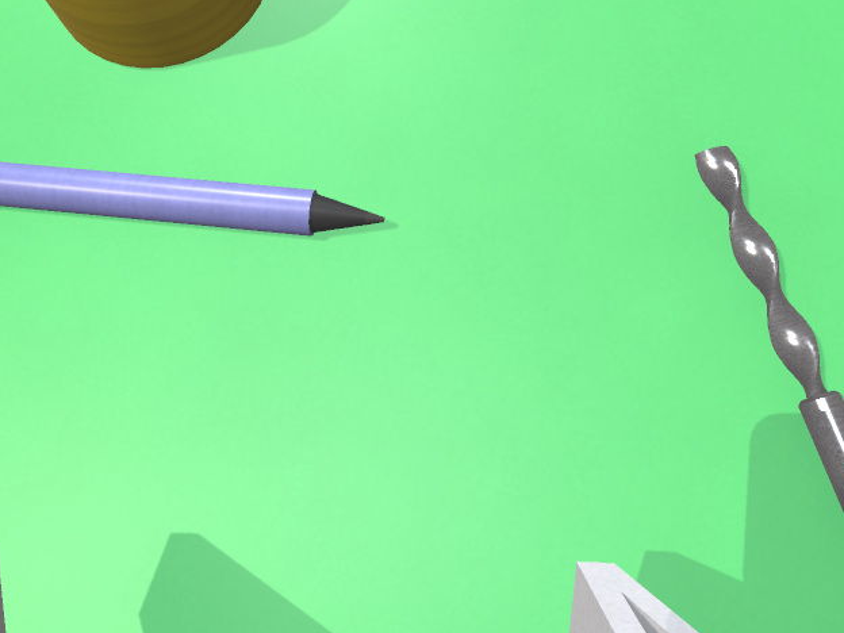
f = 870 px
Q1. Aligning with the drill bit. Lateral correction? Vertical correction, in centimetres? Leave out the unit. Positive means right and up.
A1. [6.9, 2.6]

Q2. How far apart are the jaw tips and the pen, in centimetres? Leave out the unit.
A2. 7.1

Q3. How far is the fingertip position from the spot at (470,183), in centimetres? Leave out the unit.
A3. 7.2

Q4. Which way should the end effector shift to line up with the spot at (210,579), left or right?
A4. left

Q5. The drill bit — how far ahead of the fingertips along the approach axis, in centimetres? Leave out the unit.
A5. 3.3

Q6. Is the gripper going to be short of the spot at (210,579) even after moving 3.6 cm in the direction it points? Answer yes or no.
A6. no

